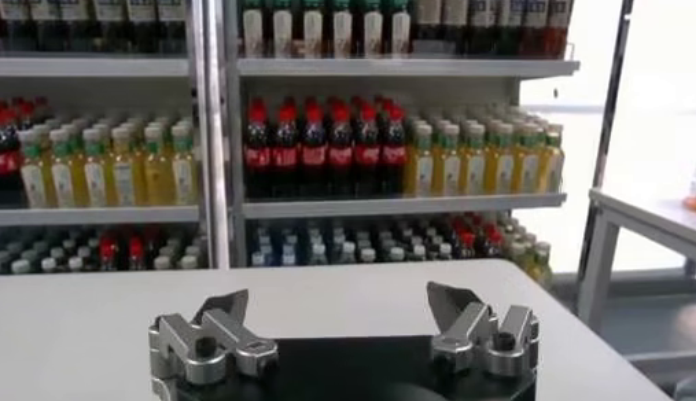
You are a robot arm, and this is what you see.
Between point (x=207, y=208) and point (x=146, y=331), the lens is nearest to point (x=146, y=331).
From the viewpoint of this photo, point (x=302, y=129) is 119 cm away.
In this image, the depth of point (x=8, y=154) is roughly 106 cm.
Along the camera's viewing axis, point (x=48, y=22) is 103 cm out.
